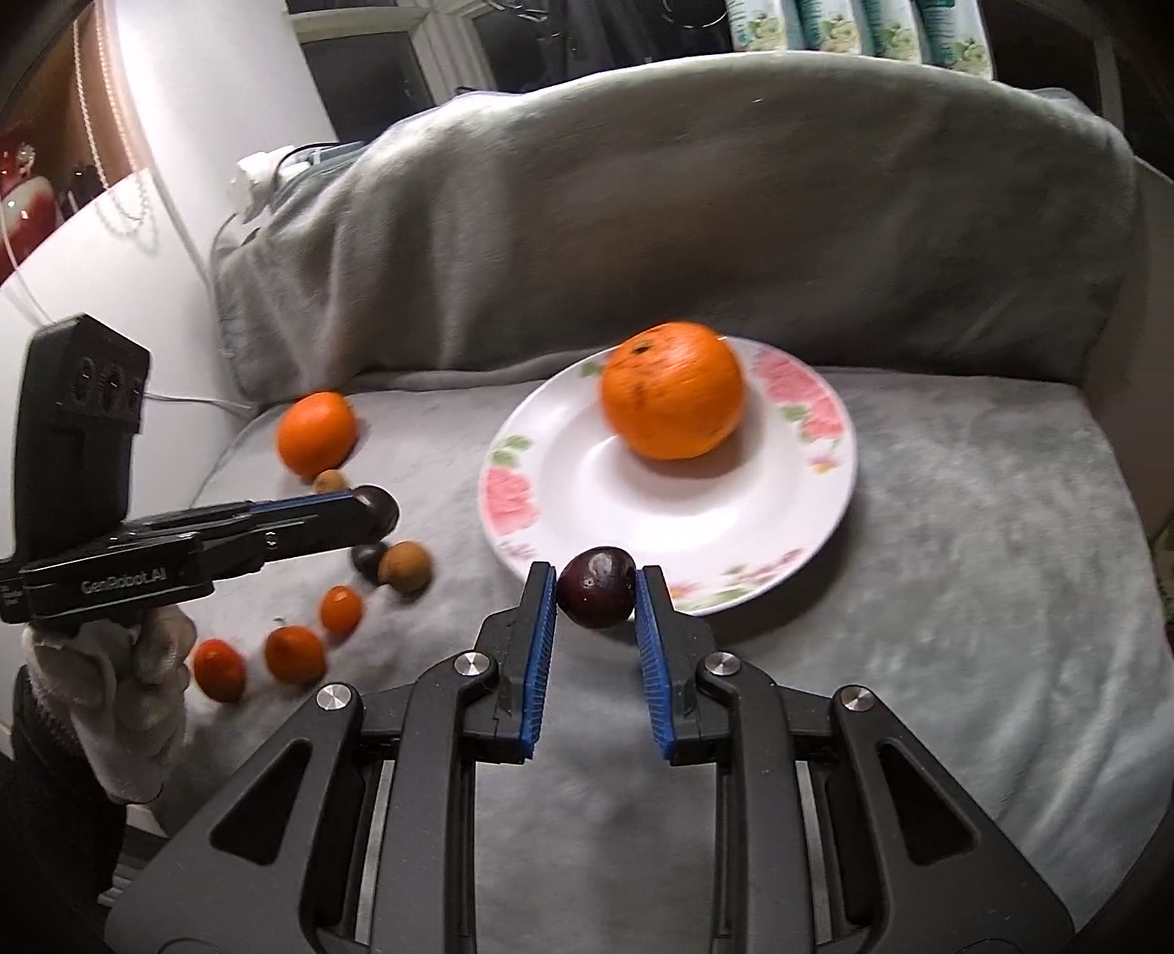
A rangefinder aimed at the small brown fruit near (405, 568) accidentally measured the dark plum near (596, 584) instead. Is the resulting reading for the small brown fruit near (405, 568) too low or too high?
Too low
Suppose the right arm holds the small brown fruit near (405, 568) and the left arm holds the small orange fruit near (670, 385), each across its width. Which arm has its fingers farther apart, left arm or right arm?
Left arm
Sorting by position in the frame with the lowest in the image listed first, which of the small orange fruit near (670, 385) or the dark plum comes first?
The dark plum
If a tape measure were stretched from the small orange fruit near (670, 385) to the small brown fruit near (405, 568), which way would it unroll in the image, left or right?
Left
Is it false that the small orange fruit near (670, 385) is smaller than the small brown fruit near (405, 568) in real life?
Yes
If a waterline drawn on the image rose steadily from its bottom edge, which of the small orange fruit near (670, 385) or the dark plum would it reach first?
The dark plum
